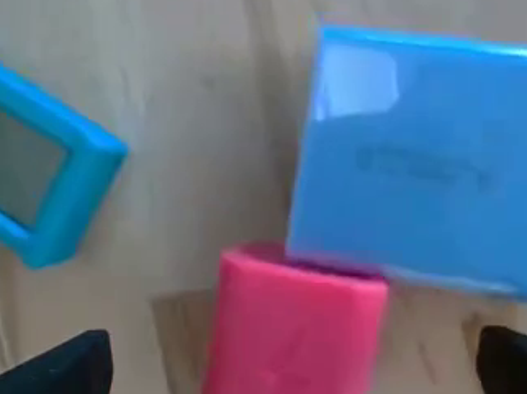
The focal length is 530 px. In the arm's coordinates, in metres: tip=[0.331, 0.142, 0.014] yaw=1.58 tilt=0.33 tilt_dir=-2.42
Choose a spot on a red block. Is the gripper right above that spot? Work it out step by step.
Red block: at (295, 344)
Spot straight below the gripper: (308, 346)
Offset right in the image ≈ -0.002 m
Offset up in the image ≈ 0.003 m
Image right, in the arm's axes = (cos(yaw), sin(yaw)) = (cos(1.58), sin(1.58)) = (-0.009, 1.000)
Image up, in the arm's axes = (-sin(yaw), cos(yaw)) = (-1.000, -0.009)
Move = offset right × image right + offset up × image up = -0.002 × (-0.009, 1.000) + 0.003 × (-1.000, -0.009) = (-0.003, -0.002) m
Target = tip + move = (0.331, 0.142) + (-0.003, -0.002) = (0.328, 0.140) m
Distance to move = √((-0.003)² + (-0.002)²) = 0.004 m
Lined up (within 0.02 m)? 0.004 < 0.02, so yes
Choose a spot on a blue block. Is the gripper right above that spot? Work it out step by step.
Blue block: at (465, 133)
Spot straight below the gripper: (308, 346)
Offset right in the image ≈ 0.027 m
Offset up in the image ≈ 0.042 m
Image right, in the arm's axes = (cos(yaw), sin(yaw)) = (cos(1.58), sin(1.58)) = (-0.009, 1.000)
Image up, in the arm's axes = (-sin(yaw), cos(yaw)) = (-1.000, -0.009)
Move = offset right × image right + offset up × image up = 0.027 × (-0.009, 1.000) + 0.042 × (-1.000, -0.009) = (-0.042, 0.027) m
Target = tip + move = (0.331, 0.142) + (-0.042, 0.027) = (0.289, 0.169) m
Distance to move = √((-0.042)² + 0.027²) = 0.050 m
Lined up (within 0.02 m)? 0.050 ≥ 0.02, so no
